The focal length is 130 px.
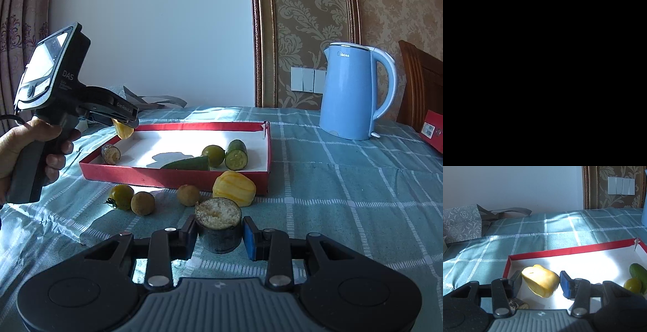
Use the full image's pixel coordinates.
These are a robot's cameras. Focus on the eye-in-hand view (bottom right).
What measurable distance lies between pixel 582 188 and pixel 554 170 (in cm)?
16.3

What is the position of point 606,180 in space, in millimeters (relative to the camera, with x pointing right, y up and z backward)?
(300, 322, -528)

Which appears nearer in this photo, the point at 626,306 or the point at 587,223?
the point at 626,306

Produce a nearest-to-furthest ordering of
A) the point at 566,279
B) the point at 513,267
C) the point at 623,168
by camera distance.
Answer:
the point at 566,279 → the point at 513,267 → the point at 623,168

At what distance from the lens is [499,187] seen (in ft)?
1.99

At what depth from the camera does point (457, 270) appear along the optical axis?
0.30 meters

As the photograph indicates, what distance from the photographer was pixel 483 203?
2.134ft

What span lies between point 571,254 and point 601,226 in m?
0.20

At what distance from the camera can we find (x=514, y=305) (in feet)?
0.58

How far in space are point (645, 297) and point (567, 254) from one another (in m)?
0.19

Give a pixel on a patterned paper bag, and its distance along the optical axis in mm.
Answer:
(454, 224), 400 mm

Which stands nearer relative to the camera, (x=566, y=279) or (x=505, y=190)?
(x=566, y=279)

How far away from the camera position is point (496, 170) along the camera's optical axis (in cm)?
55.5

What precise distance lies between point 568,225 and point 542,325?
0.41 metres

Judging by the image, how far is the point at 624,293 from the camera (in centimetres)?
7.7

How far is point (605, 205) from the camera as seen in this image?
23.67 inches

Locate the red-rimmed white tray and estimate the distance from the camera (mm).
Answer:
(581, 250), 286 mm

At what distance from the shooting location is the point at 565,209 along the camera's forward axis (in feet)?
2.22

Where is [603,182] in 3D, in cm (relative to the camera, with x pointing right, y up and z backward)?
(28.4, 31.0, -53.5)
